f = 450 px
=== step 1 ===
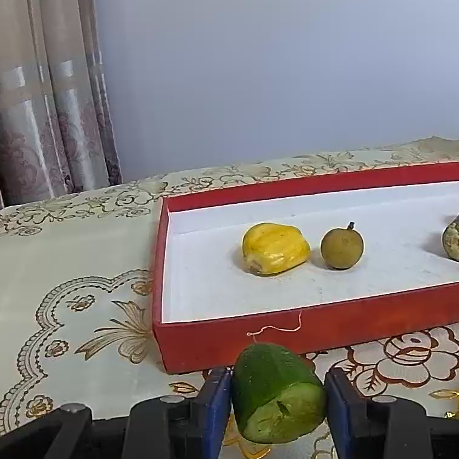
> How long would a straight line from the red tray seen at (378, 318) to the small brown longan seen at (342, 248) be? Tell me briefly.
Roughly 7.8 cm in a straight line.
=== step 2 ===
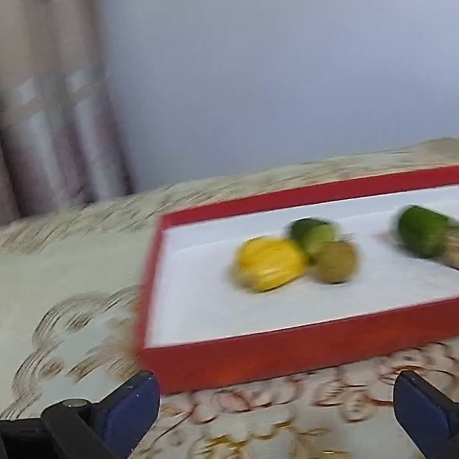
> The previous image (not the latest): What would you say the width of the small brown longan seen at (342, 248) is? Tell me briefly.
Approximately 3.1 cm.
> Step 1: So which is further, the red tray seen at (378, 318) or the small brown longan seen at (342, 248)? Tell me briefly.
The farther one is the small brown longan.
